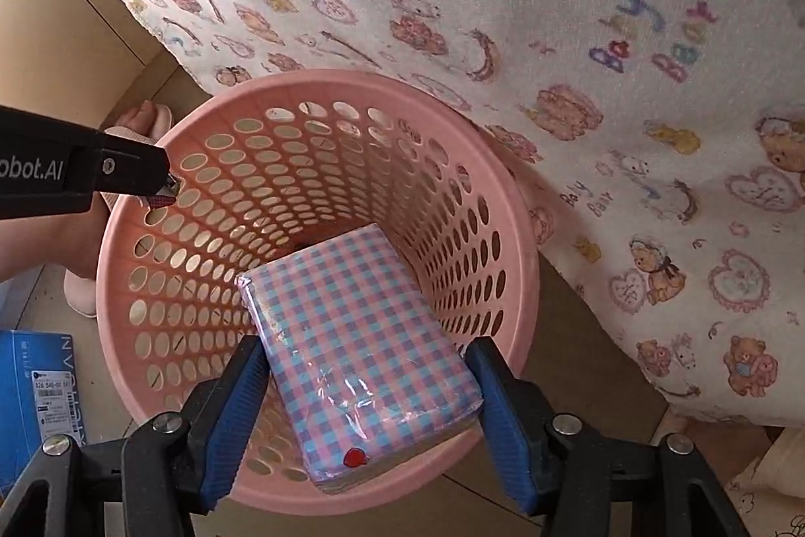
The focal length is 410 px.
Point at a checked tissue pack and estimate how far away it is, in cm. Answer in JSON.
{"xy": [373, 385], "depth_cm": 10.0}
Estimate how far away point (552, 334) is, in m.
0.364
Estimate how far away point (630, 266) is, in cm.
18.3
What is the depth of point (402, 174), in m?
0.286
